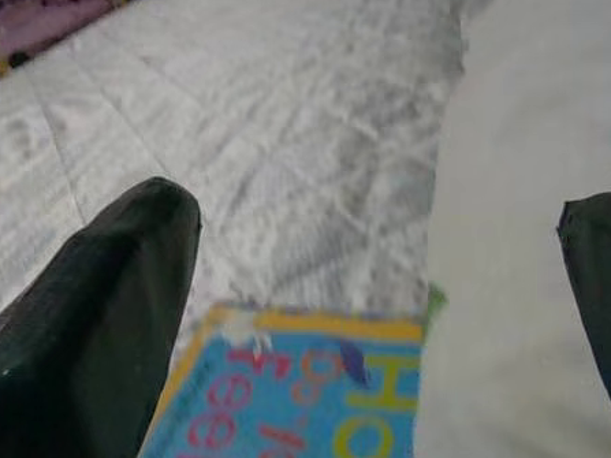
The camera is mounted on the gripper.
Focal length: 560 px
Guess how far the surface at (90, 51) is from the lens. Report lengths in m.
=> About 1.23m.
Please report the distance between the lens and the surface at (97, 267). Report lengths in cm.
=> About 7cm.
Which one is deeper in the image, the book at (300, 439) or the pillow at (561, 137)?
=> The book.
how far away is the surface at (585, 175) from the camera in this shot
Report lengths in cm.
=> About 22cm.
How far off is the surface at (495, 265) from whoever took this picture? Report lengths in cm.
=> About 23cm.
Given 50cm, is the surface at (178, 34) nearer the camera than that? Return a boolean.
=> False
